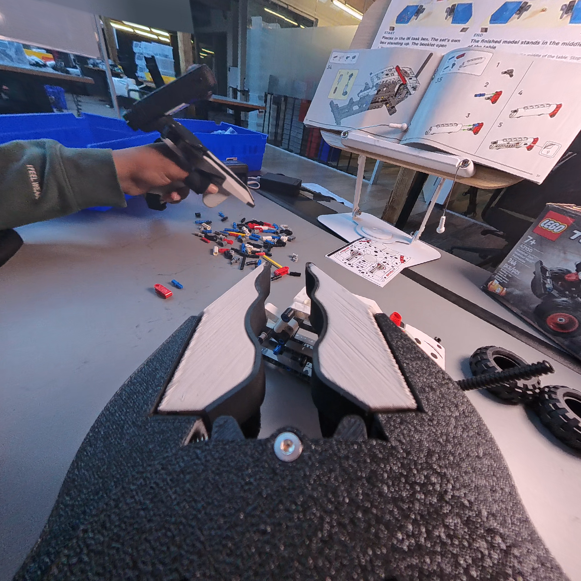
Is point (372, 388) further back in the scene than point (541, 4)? No.
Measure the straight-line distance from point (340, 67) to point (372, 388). 0.556 metres.
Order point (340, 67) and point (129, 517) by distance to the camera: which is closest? Point (129, 517).
